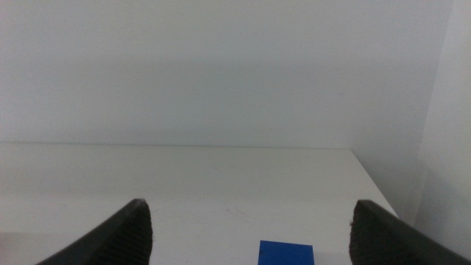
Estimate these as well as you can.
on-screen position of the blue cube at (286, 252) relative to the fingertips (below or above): Below
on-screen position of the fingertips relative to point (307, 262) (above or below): Above
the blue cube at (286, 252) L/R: Right
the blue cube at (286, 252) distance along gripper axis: 0.168m
